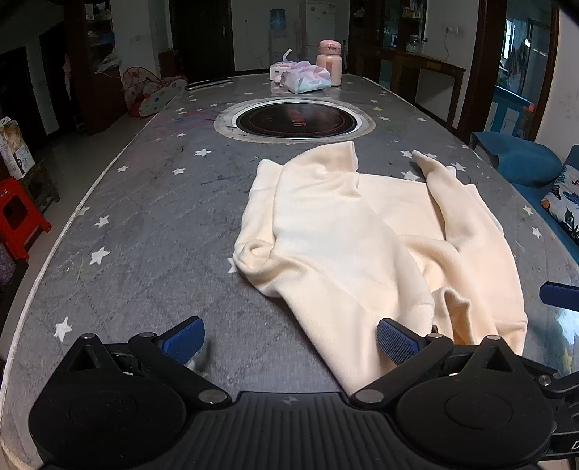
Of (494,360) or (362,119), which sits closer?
(494,360)

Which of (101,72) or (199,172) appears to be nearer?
(199,172)

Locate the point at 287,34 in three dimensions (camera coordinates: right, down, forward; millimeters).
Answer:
(-71, -3708, 3399)

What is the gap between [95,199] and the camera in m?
0.310

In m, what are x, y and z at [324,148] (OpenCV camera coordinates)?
(0.038, -0.124, 0.295)

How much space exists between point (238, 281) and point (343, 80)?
91.2cm

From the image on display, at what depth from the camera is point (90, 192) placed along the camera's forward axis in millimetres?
327

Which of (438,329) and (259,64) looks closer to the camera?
(438,329)

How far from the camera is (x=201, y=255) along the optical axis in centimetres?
23.2

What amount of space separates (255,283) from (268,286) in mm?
13

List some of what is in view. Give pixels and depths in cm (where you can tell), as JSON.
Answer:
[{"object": "tissue pack", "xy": [306, 78], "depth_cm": 60.5}, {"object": "pink bottle", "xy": [329, 62], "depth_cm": 65.0}, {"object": "red stool", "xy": [18, 217]}, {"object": "cream sweatshirt", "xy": [355, 246], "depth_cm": 21.4}, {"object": "round black induction hob", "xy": [295, 121], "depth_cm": 47.7}, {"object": "grey star-patterned table", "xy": [145, 224], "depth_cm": 26.6}]

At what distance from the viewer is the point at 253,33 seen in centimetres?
339.5

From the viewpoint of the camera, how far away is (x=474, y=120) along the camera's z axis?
1.875 m

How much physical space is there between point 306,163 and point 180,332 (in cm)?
24.6

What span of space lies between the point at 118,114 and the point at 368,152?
4119 mm

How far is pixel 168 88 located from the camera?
260.3 cm

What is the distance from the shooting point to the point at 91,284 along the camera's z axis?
0.208 metres

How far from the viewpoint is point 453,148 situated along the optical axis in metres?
0.419
